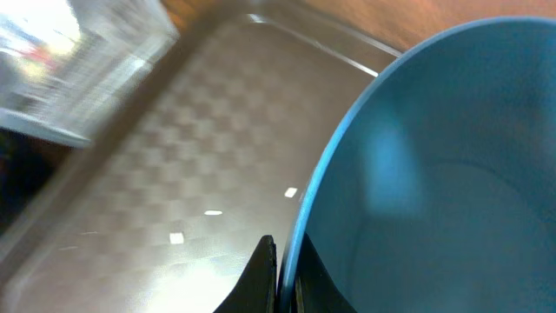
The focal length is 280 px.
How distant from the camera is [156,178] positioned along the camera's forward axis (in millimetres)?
186

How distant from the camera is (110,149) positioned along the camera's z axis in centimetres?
19.2

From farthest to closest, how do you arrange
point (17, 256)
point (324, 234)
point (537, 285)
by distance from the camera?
point (17, 256) → point (537, 285) → point (324, 234)

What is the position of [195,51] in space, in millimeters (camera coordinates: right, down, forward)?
(-59, -76, 207)

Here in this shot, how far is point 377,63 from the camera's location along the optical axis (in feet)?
0.62

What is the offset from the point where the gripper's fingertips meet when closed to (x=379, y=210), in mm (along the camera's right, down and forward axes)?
(44, -12, 23)

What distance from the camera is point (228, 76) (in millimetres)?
199

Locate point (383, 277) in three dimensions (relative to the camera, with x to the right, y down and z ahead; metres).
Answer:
(0.044, 0.050, 0.115)

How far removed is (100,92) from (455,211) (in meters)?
0.21

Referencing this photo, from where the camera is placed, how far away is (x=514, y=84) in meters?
0.12

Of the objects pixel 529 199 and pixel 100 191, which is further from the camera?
pixel 100 191

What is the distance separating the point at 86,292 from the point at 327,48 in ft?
0.73

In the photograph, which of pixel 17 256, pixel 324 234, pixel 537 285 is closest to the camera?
pixel 324 234

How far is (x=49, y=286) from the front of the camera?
0.18 metres

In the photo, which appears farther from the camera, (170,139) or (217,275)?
(170,139)

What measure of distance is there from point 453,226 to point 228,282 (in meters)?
0.12

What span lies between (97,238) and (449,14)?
28.3 cm

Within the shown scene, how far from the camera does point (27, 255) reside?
180mm

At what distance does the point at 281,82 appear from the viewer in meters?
0.19

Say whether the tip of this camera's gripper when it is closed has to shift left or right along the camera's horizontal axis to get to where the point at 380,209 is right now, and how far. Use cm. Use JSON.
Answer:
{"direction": "right", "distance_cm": 4.4}

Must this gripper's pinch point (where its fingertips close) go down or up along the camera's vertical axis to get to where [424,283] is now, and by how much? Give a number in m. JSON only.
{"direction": "down", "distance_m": 0.020}

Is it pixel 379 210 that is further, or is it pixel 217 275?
pixel 217 275

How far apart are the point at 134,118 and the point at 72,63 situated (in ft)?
0.16

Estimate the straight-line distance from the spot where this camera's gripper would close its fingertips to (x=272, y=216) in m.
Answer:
0.08

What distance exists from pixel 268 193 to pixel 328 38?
0.382 feet

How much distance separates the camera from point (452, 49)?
10.5 cm

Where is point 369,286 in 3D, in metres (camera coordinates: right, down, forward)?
(0.038, 0.053, 0.112)
